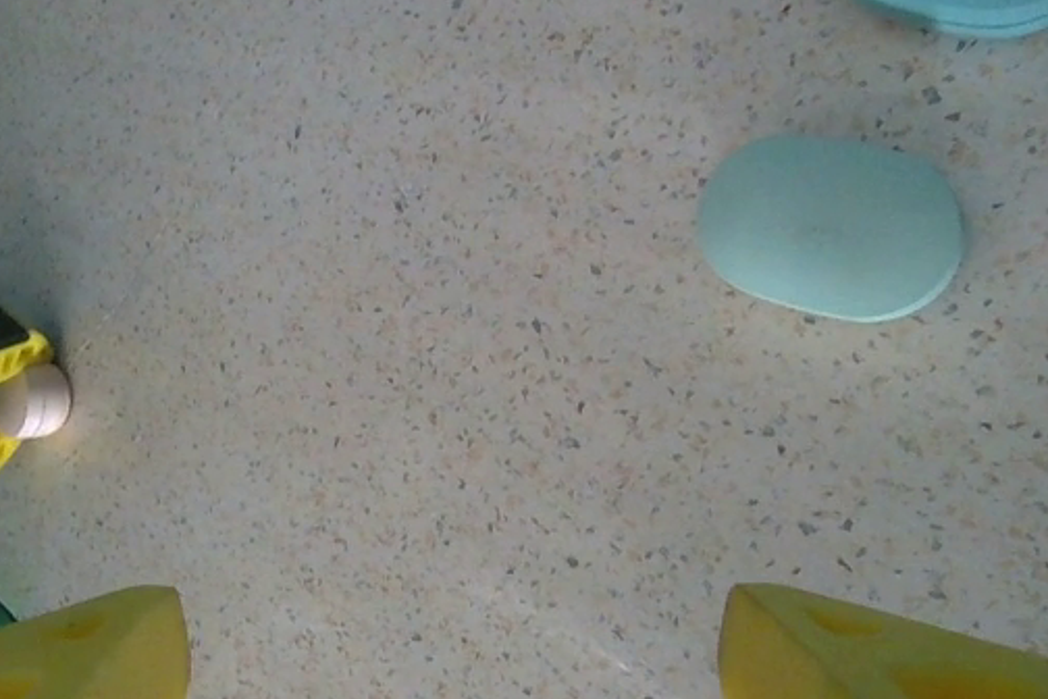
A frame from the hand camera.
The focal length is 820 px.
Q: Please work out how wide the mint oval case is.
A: 0.041 m, roughly.
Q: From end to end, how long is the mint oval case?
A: Roughly 0.059 m.
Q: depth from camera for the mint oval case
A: That's 0.187 m.
